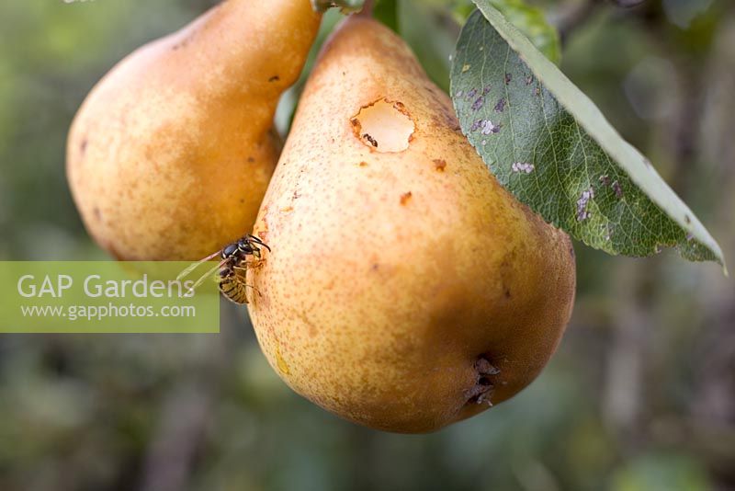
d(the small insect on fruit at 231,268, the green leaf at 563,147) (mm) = 76
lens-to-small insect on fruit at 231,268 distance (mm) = 254
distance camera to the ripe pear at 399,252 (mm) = 227
